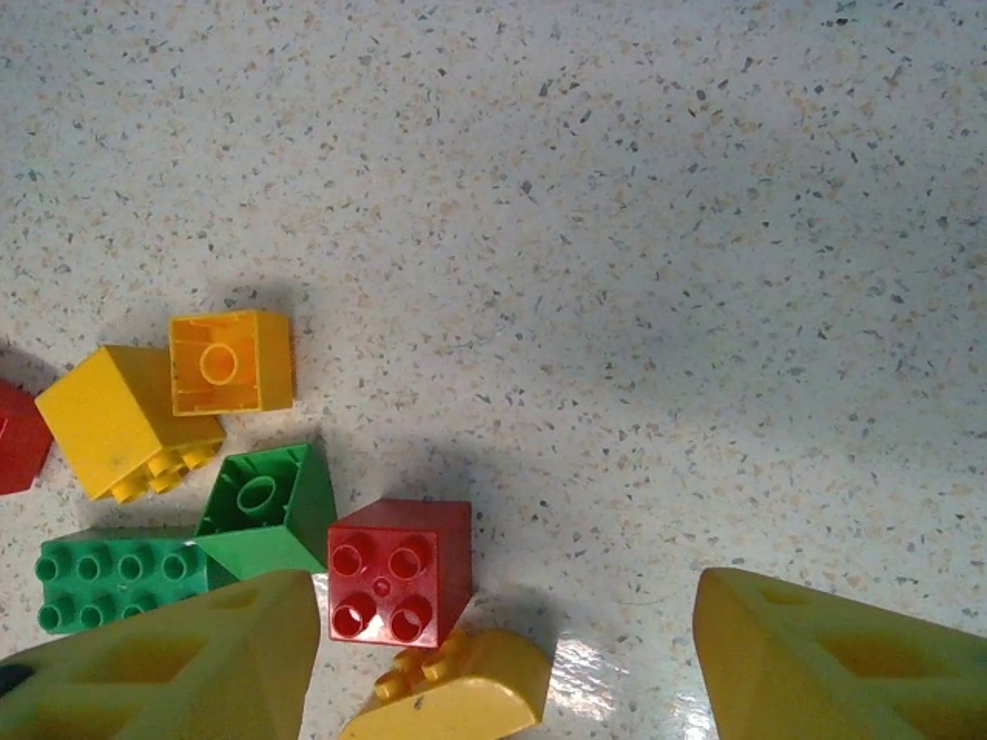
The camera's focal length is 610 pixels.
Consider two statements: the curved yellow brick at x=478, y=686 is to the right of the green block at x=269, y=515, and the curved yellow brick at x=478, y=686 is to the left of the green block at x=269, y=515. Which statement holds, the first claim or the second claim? The first claim.
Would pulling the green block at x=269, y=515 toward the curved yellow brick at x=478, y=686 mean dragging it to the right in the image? Yes.
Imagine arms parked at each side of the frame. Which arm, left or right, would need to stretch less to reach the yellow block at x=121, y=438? Left.
